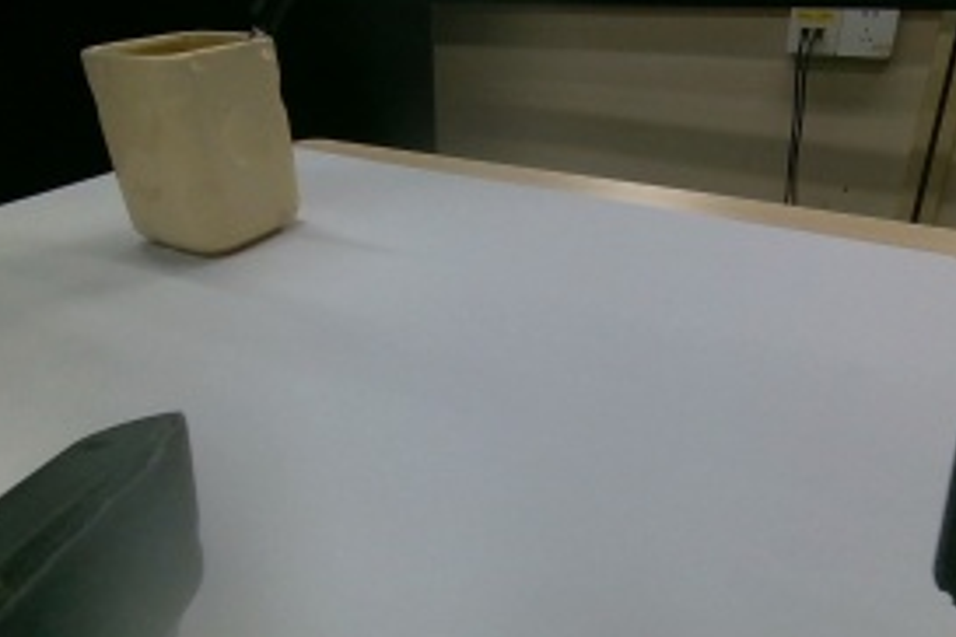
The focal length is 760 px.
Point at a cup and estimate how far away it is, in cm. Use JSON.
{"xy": [194, 138], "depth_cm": 39.5}
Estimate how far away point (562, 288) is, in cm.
37.3
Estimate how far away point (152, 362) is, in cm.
33.3
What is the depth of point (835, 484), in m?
0.240
